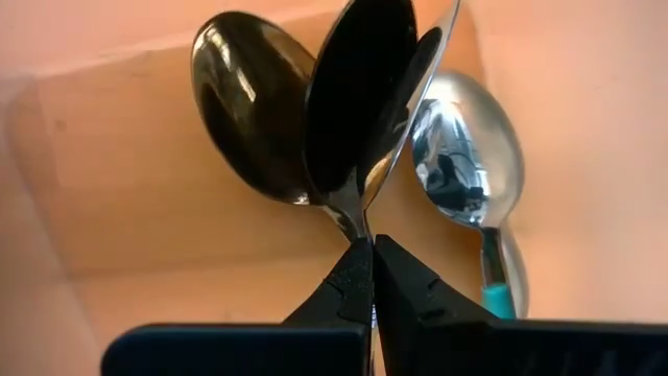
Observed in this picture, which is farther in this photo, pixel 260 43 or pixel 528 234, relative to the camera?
pixel 528 234

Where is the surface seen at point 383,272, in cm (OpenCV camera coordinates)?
(1.1, 2.0, 8.2)

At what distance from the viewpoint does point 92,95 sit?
112 millimetres

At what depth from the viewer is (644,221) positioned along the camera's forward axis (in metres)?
0.148

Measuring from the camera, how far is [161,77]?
11.4 cm

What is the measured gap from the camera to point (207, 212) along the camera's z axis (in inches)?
4.83

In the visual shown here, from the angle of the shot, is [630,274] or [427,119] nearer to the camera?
[427,119]

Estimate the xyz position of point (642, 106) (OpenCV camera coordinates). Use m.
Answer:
(0.127, -0.035, 0.139)

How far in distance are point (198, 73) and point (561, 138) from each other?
139 millimetres

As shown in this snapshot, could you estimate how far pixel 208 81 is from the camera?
0.104 meters

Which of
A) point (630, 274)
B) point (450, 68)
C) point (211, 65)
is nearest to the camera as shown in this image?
point (211, 65)

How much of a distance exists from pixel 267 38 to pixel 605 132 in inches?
5.47

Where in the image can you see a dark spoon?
[359, 99]

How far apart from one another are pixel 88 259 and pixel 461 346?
0.428 feet

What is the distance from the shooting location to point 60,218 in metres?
0.117

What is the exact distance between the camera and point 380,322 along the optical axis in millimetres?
86

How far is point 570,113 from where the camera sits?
135 millimetres

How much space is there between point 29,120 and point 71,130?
13 mm
